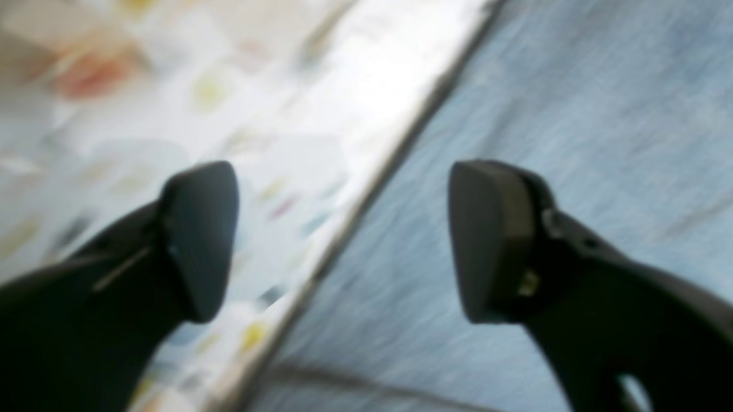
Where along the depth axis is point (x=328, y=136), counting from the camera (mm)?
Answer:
160 millimeters.
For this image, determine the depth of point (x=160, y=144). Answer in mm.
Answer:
141 millimeters.
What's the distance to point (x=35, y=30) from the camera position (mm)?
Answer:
117 millimeters.
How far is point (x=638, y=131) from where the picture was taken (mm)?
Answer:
208 millimeters.
